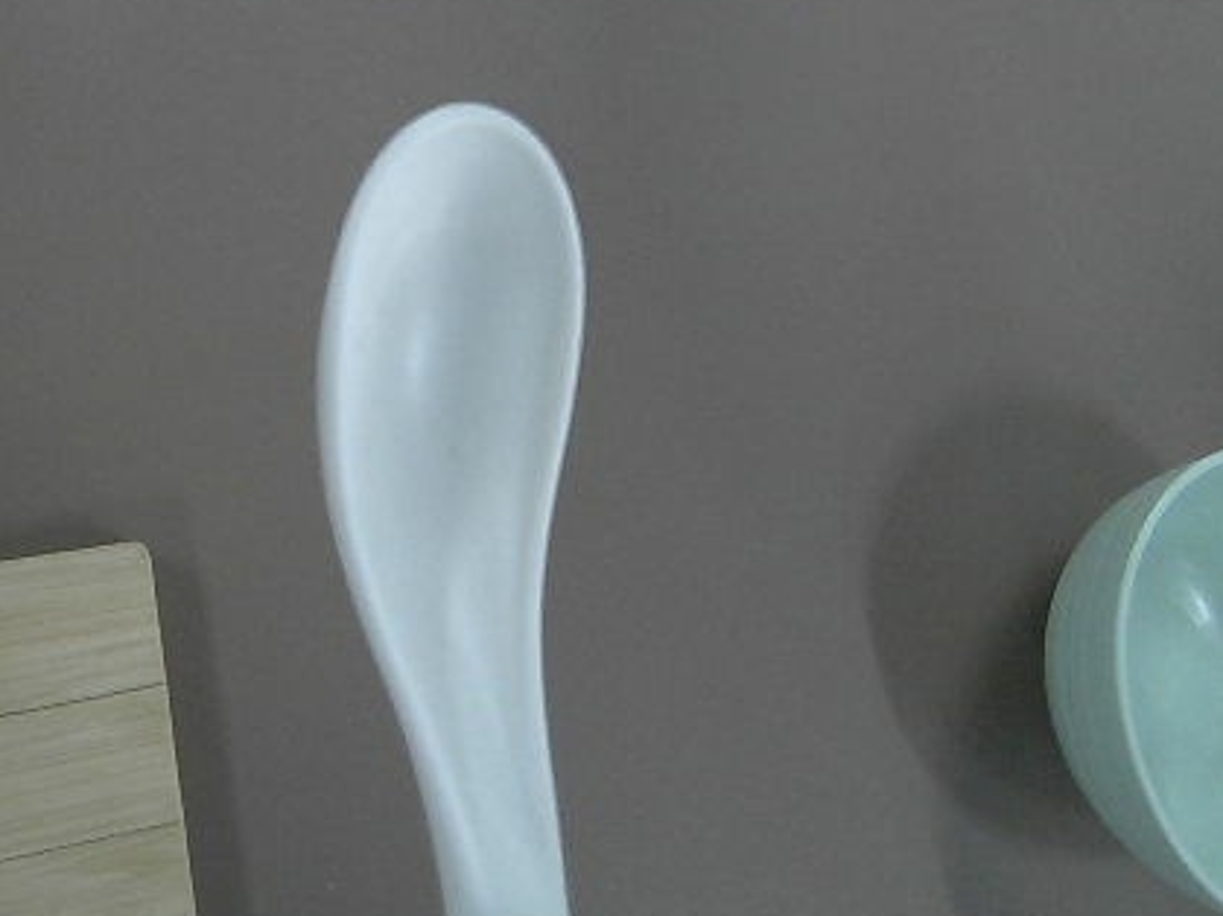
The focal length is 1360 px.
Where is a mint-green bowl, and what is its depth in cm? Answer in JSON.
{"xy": [1218, 689], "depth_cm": 42.1}
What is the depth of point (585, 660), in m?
0.369
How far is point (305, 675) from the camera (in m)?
0.344
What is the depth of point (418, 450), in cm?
15.8
